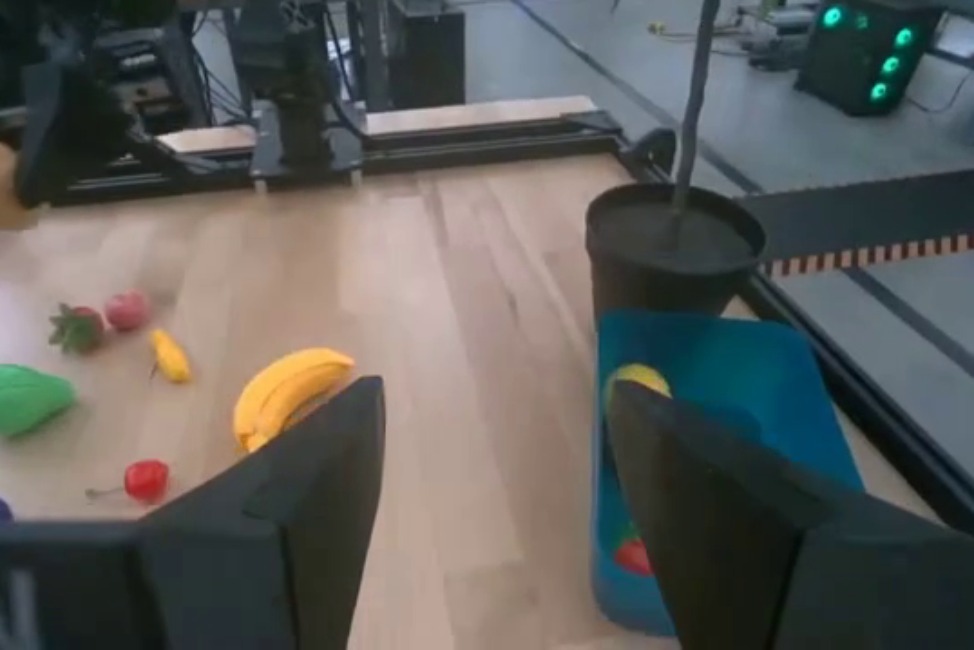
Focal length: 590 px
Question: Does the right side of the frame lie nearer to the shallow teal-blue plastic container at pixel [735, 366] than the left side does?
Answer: yes

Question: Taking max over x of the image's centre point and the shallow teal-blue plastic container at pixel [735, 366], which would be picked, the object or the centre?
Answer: the object

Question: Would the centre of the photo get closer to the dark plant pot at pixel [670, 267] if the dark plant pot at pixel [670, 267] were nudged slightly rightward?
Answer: no

